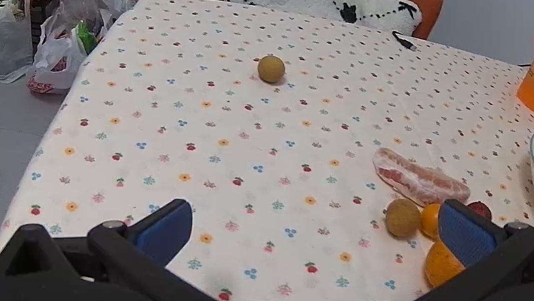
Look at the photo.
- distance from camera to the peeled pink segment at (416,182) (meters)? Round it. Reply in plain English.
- The peeled pink segment at (416,182) is at a depth of 0.28 meters.
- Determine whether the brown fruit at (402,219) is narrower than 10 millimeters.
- nope
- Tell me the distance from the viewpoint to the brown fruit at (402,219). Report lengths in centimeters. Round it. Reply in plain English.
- The range from the camera to the brown fruit at (402,219) is 25 centimeters.
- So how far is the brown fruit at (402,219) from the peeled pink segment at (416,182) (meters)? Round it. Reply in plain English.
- Taking depth into account, the brown fruit at (402,219) and the peeled pink segment at (416,182) are 0.04 meters apart.
